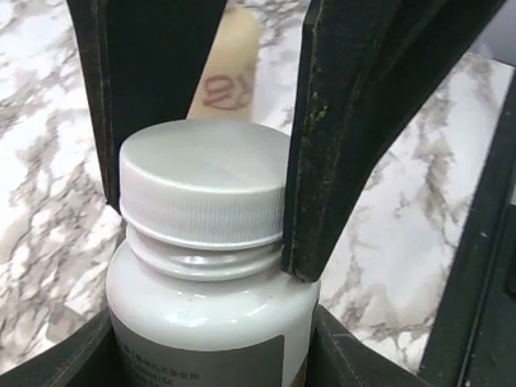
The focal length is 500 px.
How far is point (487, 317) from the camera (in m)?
0.421
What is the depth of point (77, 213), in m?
0.451
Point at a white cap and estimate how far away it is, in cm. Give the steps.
Position in the image: (203, 182)
Opposite edges: (121, 185), (284, 185)
Apparent span = 284 − 121 = 163 px
Physical span ≈ 3.1 cm
Depth = focal length × physical span ÷ apparent span = 500 × 3.1 ÷ 163 = 9.5 cm
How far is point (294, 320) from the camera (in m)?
0.105
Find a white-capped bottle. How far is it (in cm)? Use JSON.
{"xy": [214, 323], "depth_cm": 9.8}
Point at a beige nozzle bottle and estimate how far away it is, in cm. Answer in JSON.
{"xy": [226, 93], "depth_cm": 45.5}
